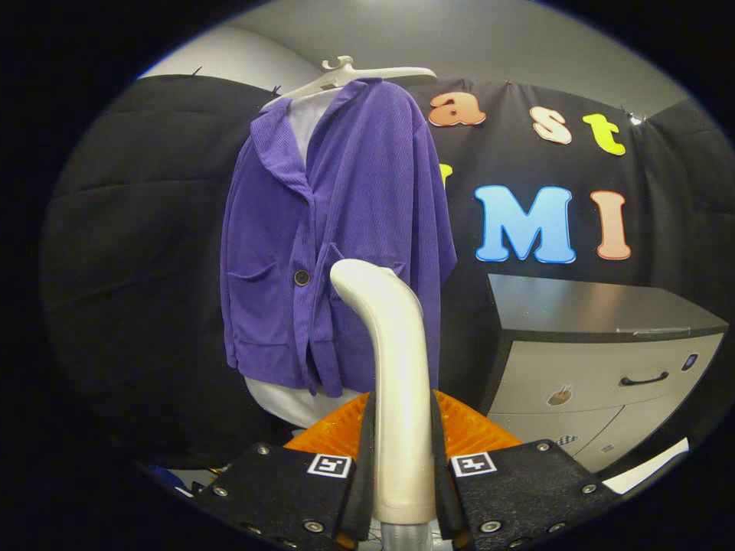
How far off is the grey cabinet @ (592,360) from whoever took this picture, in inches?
8.2 in
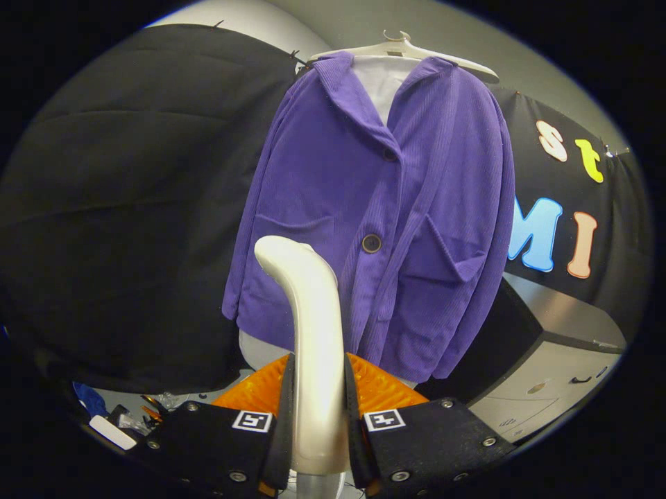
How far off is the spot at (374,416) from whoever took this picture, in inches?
2.2 in
